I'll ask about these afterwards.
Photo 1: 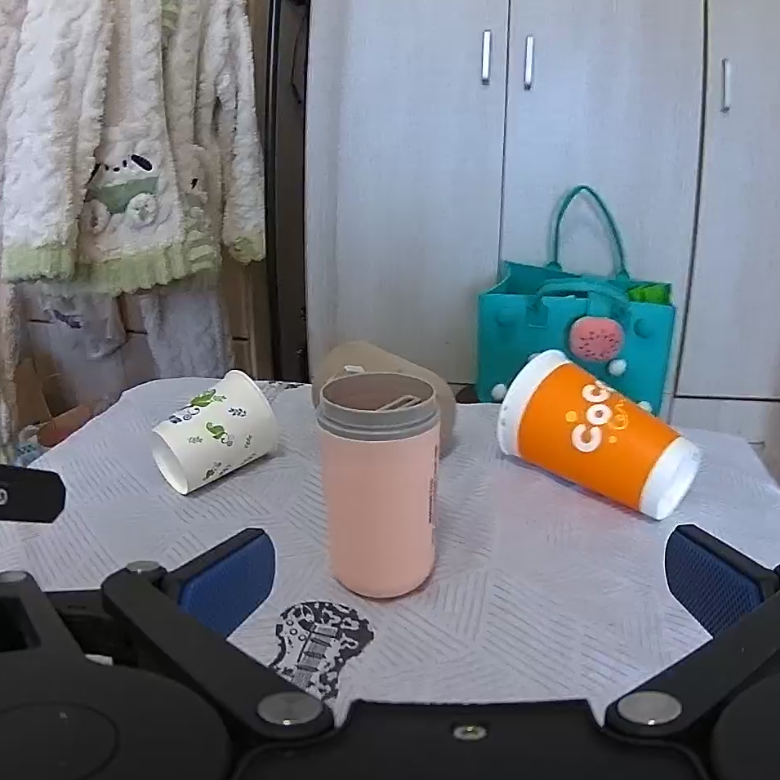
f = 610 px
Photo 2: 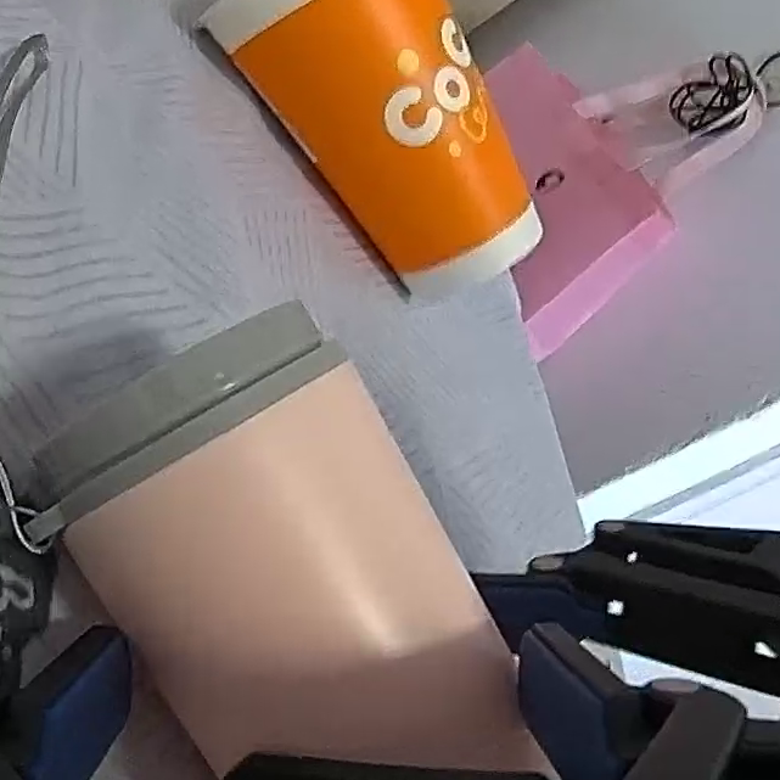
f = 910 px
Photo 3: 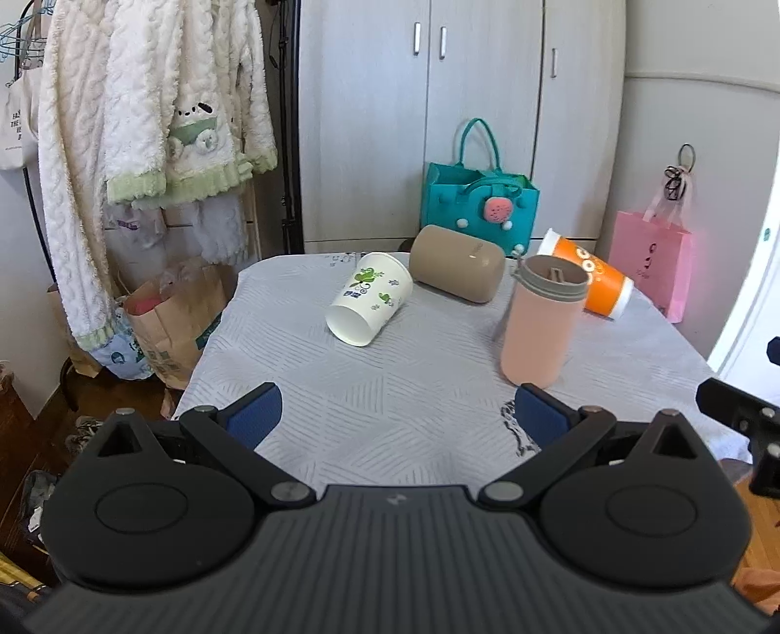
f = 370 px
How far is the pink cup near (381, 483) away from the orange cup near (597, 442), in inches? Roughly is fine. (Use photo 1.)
7

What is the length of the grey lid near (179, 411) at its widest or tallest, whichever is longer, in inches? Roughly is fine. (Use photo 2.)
2

